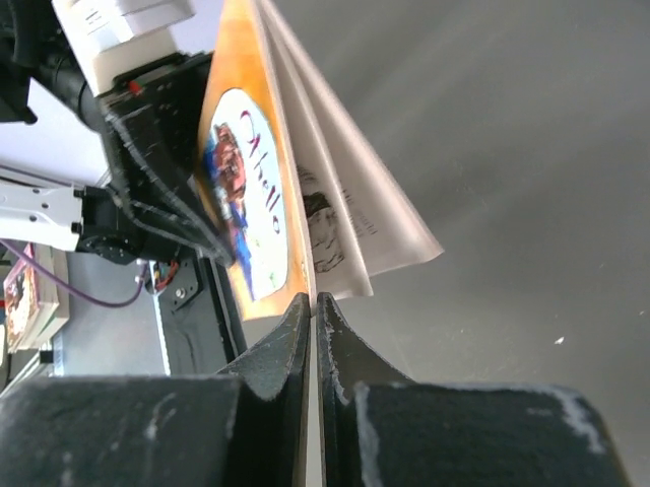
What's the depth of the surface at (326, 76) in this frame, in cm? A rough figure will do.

47 cm

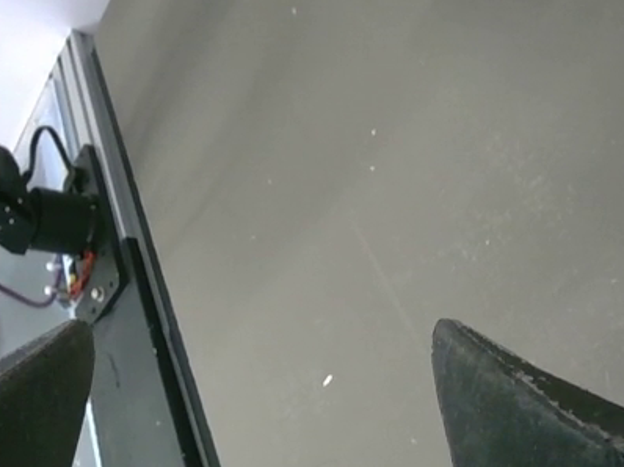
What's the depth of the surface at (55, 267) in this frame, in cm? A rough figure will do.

66 cm

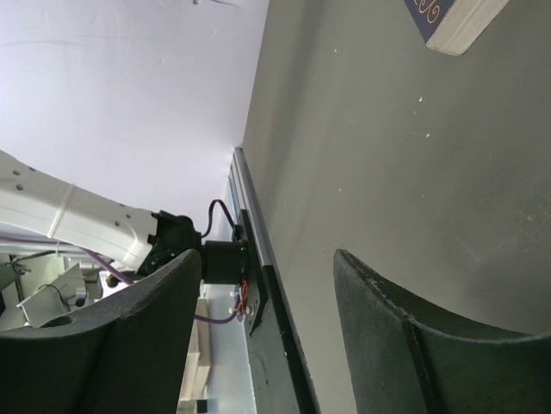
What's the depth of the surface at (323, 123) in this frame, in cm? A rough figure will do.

29 cm

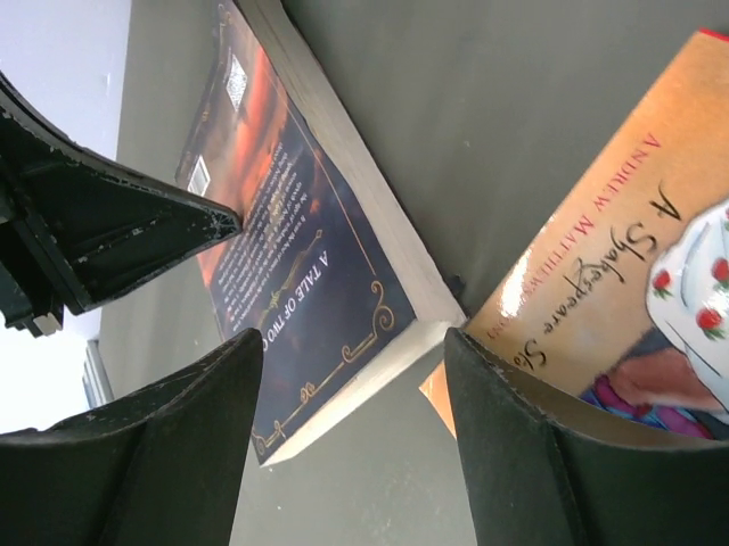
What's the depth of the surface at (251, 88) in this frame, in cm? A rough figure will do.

22 cm

